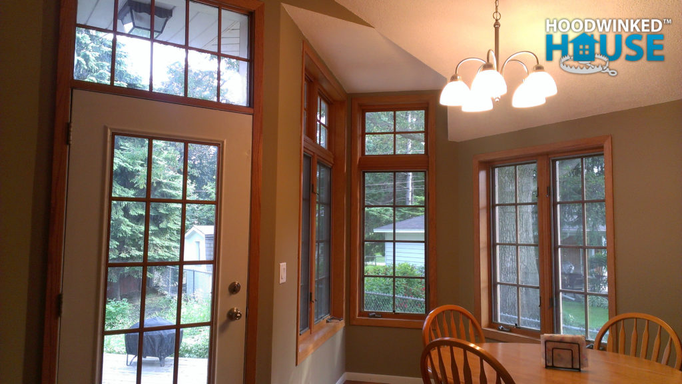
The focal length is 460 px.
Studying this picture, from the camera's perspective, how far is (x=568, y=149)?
11.1 feet

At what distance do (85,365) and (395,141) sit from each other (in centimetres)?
321

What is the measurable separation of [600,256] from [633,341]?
2.68ft

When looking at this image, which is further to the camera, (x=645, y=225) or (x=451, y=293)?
(x=451, y=293)

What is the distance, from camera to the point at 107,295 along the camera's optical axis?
2059mm

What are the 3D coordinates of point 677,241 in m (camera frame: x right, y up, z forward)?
(1.98, -0.29, 2.71)

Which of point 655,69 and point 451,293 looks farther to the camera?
point 451,293

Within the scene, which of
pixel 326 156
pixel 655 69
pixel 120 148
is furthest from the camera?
pixel 326 156

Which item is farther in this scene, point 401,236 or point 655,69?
point 401,236

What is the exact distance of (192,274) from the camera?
7.48ft

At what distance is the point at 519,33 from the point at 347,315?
9.09ft

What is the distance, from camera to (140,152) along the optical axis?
2.16m

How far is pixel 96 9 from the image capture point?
6.86 feet

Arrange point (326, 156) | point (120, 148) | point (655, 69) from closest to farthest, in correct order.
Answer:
point (120, 148) → point (655, 69) → point (326, 156)

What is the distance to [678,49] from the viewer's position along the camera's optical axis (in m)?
2.52

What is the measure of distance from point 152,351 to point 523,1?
267 centimetres

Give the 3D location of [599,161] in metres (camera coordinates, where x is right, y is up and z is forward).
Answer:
(1.82, 0.21, 3.25)

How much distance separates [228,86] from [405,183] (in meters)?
2.32

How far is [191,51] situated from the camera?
2.37 meters

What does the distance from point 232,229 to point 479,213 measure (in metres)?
2.34

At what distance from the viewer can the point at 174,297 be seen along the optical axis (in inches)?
87.4

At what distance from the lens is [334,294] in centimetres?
426

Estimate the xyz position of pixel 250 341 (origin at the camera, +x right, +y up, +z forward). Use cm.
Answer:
(-48, -79, 246)
